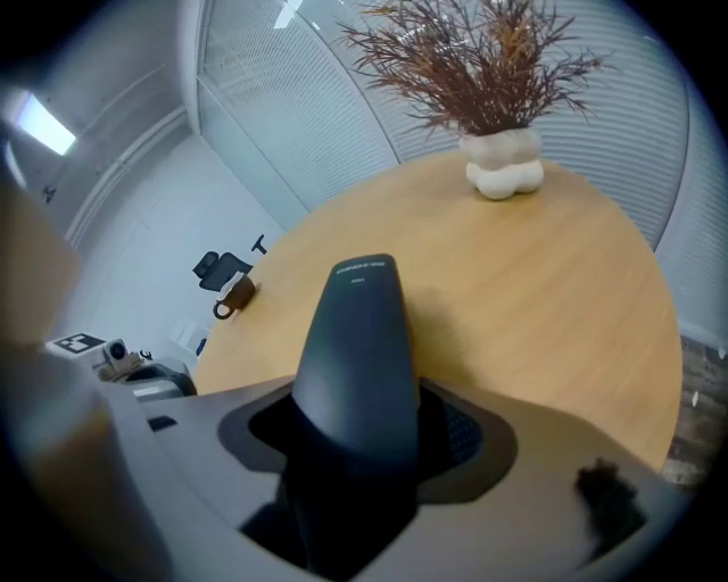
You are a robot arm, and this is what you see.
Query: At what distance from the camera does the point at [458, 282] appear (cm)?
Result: 13.6 centimeters.
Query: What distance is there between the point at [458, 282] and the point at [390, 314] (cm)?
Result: 8.0 centimeters.
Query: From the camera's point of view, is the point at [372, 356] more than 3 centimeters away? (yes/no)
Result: Yes.
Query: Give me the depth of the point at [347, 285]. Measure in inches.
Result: 4.3 inches.
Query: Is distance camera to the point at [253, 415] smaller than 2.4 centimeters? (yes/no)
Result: No.
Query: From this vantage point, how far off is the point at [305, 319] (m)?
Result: 0.212 meters.
